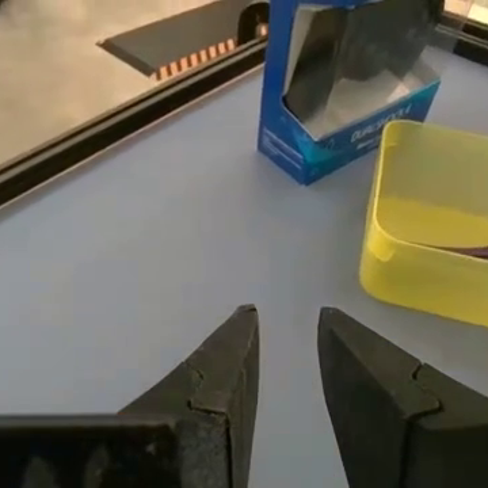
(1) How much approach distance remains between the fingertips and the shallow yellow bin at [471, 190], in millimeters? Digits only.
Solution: 284
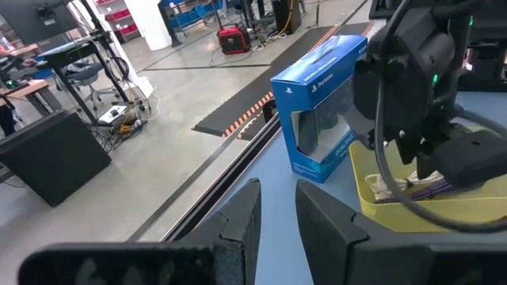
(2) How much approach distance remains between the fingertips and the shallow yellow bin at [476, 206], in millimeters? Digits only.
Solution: 170
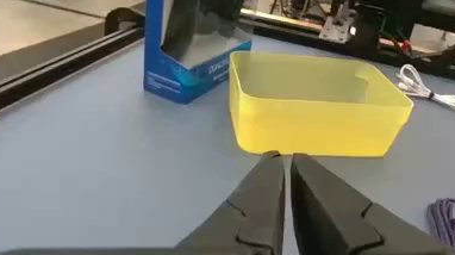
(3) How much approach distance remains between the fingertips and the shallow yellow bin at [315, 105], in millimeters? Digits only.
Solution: 291
